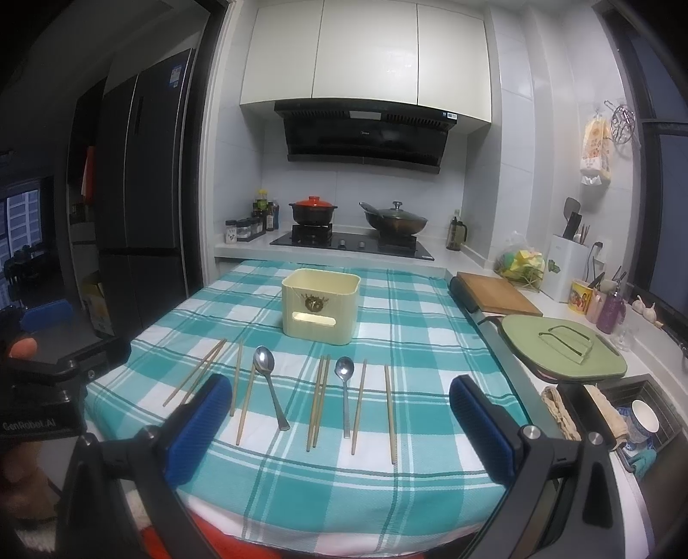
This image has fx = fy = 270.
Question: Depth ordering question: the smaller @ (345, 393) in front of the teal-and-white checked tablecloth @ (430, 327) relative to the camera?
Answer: yes

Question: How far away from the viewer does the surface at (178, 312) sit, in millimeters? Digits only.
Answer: 643

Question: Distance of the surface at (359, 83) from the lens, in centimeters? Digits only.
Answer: 93.4

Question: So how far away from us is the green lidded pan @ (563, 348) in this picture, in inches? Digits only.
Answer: 17.3

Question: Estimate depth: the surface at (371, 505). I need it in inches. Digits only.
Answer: 9.6

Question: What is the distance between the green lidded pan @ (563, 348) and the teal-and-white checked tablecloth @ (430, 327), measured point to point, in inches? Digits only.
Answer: 14.4

